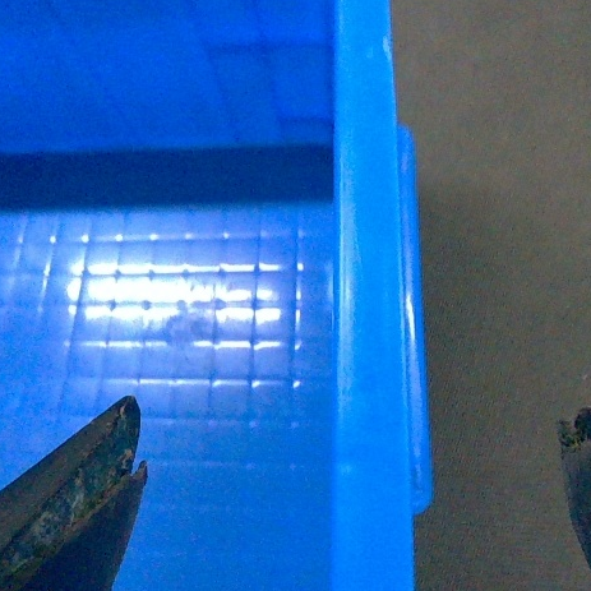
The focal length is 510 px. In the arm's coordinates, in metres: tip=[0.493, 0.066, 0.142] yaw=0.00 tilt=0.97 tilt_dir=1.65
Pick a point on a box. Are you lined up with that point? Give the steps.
Box: at (151, 179)
Where the gripper would land if it went straight down: (346, 409)
Offset right in the picture ≈ -0.123 m
Offset up in the picture ≈ 0.177 m
Picture right, in the arm's axes = (cos(yaw), sin(yaw)) = (cos(0.00), sin(0.00)) = (1.000, 0.000)
Picture up, in the arm's axes = (-sin(yaw), cos(yaw)) = (0.000, 1.000)
Move = offset right × picture right + offset up × picture up = -0.123 × (1.000, 0.000) + 0.177 × (0.000, 1.000) = (-0.123, 0.177) m
Target = tip + move = (0.493, 0.066) + (-0.123, 0.177) = (0.370, 0.243) m
Length of the move = √((-0.123)² + 0.177²) = 0.216 m
Lined up (within 0.02 m)? 0.216 ≥ 0.02, so no
